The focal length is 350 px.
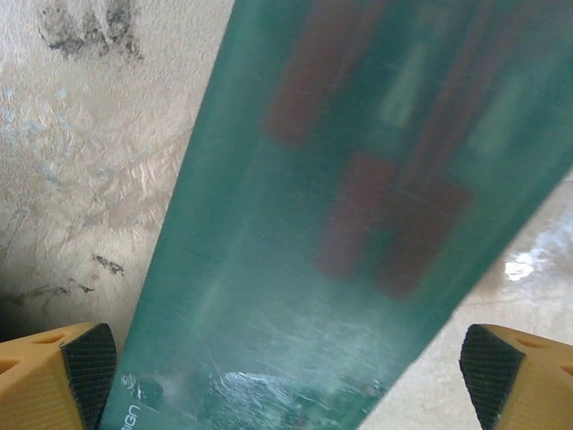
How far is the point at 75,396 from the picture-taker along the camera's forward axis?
0.260 ft

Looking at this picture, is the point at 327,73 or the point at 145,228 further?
the point at 145,228

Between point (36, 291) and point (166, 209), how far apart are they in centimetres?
6.7

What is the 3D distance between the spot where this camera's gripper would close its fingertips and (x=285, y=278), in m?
0.019

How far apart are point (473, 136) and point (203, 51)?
0.070 meters

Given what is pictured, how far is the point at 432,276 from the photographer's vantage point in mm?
99

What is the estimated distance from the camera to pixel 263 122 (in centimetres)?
8.8

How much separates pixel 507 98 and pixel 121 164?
104 mm

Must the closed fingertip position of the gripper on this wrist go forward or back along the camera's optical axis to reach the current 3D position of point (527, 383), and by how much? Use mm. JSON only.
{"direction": "back", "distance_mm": 24}

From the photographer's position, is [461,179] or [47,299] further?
[47,299]

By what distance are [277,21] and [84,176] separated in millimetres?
74

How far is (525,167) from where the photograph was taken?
86 millimetres

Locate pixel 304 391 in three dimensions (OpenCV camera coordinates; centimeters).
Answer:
(0.5, 5.8, 11.5)

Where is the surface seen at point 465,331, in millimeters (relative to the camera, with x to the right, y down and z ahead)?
(54, 36, 106)

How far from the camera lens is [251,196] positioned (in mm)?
95

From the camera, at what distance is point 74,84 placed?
3.83 inches

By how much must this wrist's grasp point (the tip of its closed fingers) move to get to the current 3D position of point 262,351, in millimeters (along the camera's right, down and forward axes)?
(-9, 8, 17)

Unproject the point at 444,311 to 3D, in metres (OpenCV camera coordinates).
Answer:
(0.047, 0.029, 0.104)

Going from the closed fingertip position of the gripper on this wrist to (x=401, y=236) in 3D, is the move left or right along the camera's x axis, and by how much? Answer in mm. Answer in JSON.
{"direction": "right", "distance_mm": 30}

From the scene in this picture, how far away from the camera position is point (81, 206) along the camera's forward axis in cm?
11.1

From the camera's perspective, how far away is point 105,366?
0.091 m

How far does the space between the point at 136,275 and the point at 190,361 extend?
0.034 metres

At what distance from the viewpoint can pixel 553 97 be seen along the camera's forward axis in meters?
0.079
